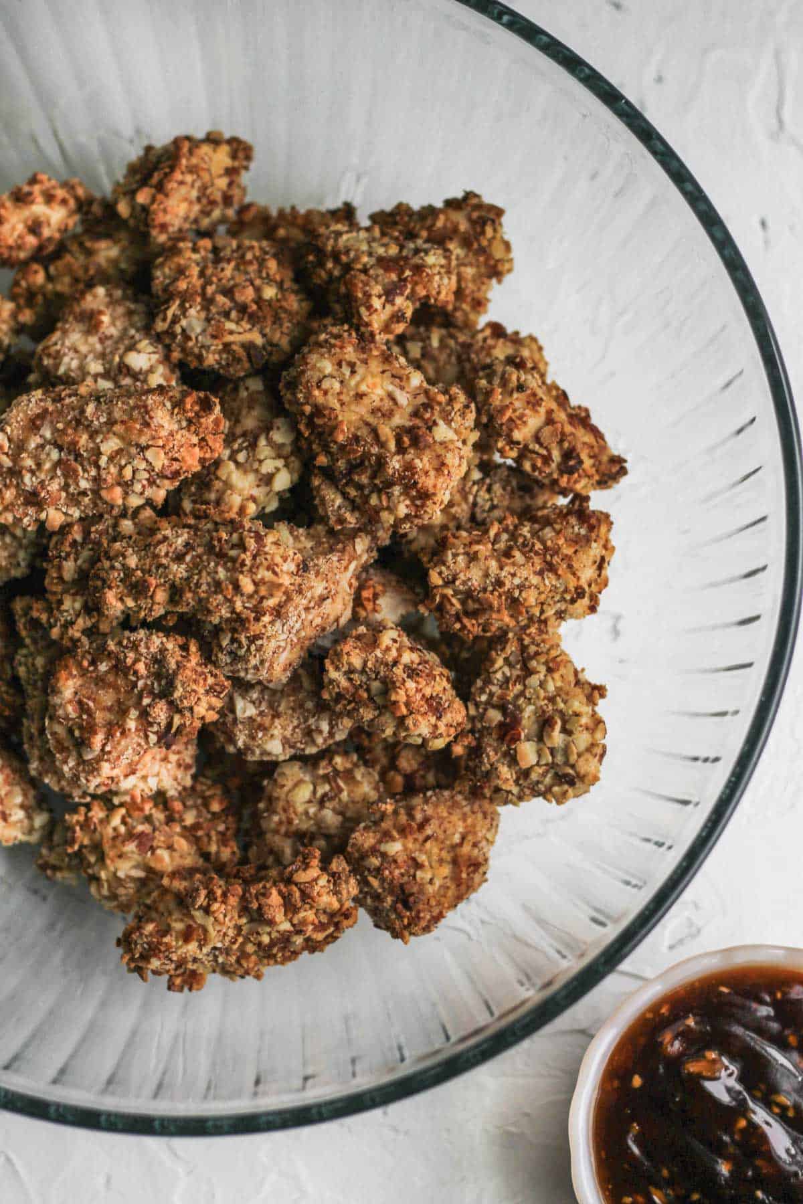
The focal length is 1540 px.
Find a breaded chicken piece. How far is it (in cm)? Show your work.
Position in the image: (209, 584)
Endpoints: (48, 570), (352, 596)
Size in pixels = √((352 − 48)² + (596 − 570)²) = 305 px
Physical size ≈ 6.5 cm
Depth = focal length × physical size ÷ size in pixels = 1540 × 6.5 ÷ 305 = 32.8 cm
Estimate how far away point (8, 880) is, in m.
0.379
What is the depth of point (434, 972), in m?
0.388
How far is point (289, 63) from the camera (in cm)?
38.1
